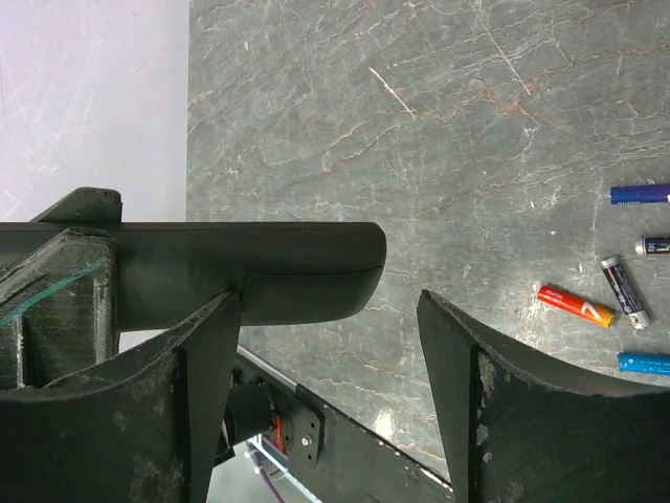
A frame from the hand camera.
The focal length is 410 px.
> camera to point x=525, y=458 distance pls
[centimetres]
7.0 centimetres
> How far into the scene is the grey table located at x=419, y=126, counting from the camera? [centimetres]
32.7 centimetres
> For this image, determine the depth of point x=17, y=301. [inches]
4.5 inches
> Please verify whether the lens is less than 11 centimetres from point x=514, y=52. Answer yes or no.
no
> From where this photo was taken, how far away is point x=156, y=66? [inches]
23.9 inches
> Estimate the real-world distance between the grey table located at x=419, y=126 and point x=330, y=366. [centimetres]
25.2 centimetres
